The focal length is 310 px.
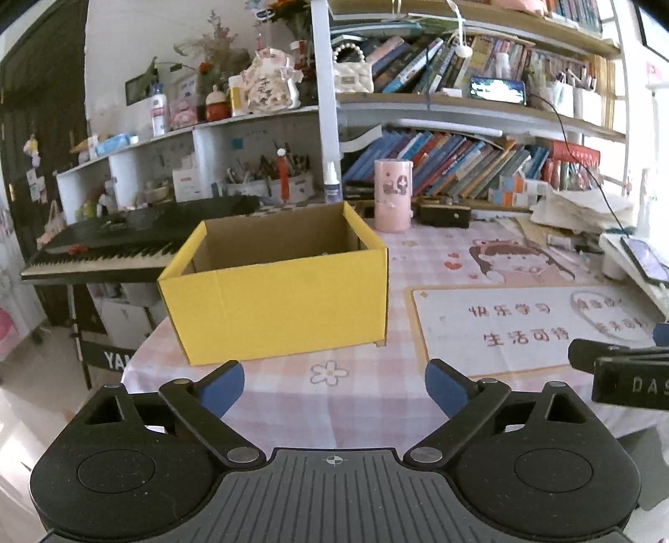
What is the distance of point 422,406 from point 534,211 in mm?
715

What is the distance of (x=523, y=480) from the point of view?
4.5cm

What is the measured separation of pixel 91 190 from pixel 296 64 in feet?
3.60

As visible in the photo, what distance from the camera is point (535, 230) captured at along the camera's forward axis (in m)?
0.66

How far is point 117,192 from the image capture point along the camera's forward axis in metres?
0.90

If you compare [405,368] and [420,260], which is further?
[420,260]

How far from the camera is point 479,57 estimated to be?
2.018 feet

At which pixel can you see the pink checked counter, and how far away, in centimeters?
(367, 400), 29.2 centimeters

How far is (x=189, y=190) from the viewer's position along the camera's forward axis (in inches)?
35.64

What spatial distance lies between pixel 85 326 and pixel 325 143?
1971 mm

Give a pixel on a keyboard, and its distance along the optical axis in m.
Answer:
[126,247], 0.705 m

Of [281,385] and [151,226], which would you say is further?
[151,226]

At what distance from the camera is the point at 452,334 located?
0.36 m

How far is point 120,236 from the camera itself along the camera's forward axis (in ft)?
2.44

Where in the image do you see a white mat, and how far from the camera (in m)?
(531, 330), 0.353 m

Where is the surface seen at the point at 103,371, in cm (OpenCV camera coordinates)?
(-100.7, 36.2, 103.4)

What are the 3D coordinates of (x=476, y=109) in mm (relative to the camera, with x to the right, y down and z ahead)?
(385, -492, 693)

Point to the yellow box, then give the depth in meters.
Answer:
(276,300), 0.311 meters

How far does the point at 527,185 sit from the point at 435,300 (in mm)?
578

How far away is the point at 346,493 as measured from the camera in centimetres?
4.9

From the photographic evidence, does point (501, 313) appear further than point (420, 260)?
No
